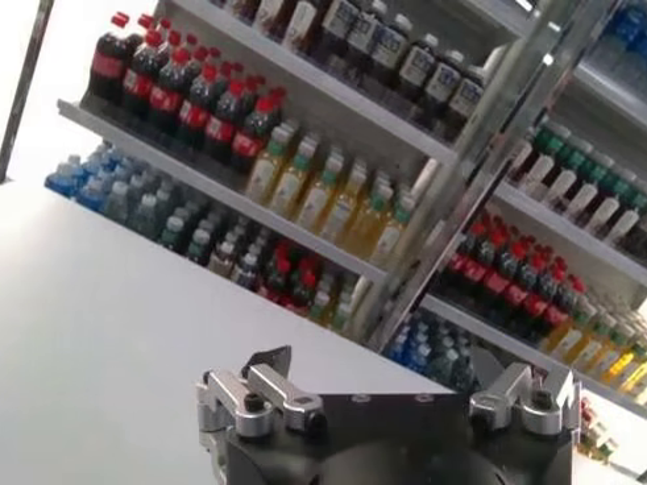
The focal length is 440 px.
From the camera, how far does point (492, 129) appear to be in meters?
0.961

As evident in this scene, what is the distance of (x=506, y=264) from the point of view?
3.780 feet

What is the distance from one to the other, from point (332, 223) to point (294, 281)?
0.644ft

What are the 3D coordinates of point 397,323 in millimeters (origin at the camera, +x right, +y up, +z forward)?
(190, -206, 1094)

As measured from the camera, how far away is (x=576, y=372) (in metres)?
1.213

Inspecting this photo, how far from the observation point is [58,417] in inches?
13.16

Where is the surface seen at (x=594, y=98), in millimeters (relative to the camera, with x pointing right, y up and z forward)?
(720, 382, 1097)

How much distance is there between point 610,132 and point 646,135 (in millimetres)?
172

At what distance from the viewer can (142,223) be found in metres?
1.154

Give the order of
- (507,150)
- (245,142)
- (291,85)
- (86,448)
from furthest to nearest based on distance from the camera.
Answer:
(291,85) → (245,142) → (507,150) → (86,448)

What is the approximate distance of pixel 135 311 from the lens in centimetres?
46.6

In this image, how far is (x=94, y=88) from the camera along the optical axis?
106.8cm

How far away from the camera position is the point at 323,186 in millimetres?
1107

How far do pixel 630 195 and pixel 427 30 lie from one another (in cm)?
72.6

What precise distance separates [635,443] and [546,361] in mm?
615

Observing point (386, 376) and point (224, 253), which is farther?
point (224, 253)

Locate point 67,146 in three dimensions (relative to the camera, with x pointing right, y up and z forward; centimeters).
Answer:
(-95.1, 35.6, 170.0)

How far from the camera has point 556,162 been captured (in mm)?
1098

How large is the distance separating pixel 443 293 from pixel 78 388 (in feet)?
3.251

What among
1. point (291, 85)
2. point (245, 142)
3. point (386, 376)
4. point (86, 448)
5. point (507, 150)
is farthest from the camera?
point (291, 85)

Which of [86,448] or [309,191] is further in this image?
[309,191]

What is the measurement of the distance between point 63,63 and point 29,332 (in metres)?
1.539
